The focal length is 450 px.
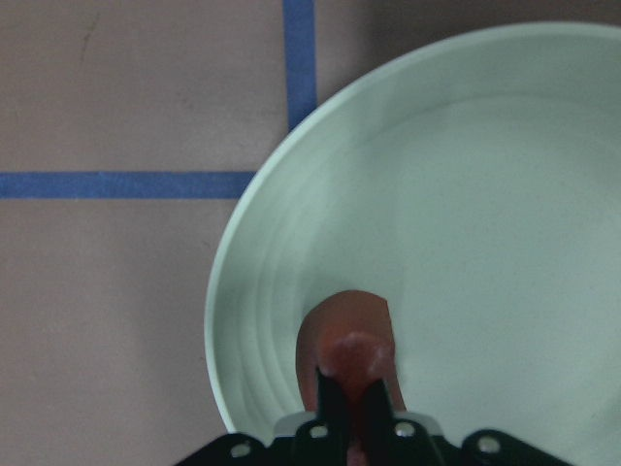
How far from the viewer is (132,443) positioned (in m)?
0.198

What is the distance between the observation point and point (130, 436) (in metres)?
0.197

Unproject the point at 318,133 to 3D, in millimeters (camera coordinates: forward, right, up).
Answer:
(130, 2, 29)

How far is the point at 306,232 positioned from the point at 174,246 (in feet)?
0.168

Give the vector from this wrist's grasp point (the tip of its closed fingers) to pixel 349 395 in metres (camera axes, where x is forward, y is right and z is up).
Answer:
(-0.020, -0.001, 0.007)

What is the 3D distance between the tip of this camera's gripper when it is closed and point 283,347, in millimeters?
30

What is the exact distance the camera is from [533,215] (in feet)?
0.511

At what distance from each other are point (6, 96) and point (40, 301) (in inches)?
3.07

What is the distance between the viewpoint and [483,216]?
0.514ft

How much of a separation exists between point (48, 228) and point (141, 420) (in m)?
0.090

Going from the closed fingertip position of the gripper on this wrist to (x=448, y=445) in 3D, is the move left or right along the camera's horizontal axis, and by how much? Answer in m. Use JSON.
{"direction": "right", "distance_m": 0.022}

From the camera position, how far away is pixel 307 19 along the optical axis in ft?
0.469

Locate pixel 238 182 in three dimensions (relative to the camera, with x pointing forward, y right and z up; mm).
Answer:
(160, -27, 19)

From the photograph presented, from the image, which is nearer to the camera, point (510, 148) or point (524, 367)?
point (510, 148)

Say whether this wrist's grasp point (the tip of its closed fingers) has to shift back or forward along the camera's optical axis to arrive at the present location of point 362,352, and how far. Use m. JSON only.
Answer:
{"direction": "back", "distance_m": 0.019}

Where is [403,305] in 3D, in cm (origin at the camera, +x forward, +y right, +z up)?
(16.8, 3.4, -2.6)

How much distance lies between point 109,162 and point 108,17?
0.047 meters

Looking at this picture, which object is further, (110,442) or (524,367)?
(110,442)

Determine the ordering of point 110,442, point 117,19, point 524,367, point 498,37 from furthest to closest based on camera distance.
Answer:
point 110,442
point 524,367
point 117,19
point 498,37

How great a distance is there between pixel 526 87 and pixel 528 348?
0.097 meters

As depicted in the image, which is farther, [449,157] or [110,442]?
[110,442]

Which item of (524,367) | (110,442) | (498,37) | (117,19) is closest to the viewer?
(498,37)

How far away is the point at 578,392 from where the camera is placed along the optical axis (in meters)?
0.176

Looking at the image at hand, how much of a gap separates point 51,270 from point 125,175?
0.166ft

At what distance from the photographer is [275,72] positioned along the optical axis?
5.84 inches

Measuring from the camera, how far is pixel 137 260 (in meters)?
0.171

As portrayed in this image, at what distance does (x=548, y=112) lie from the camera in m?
0.141
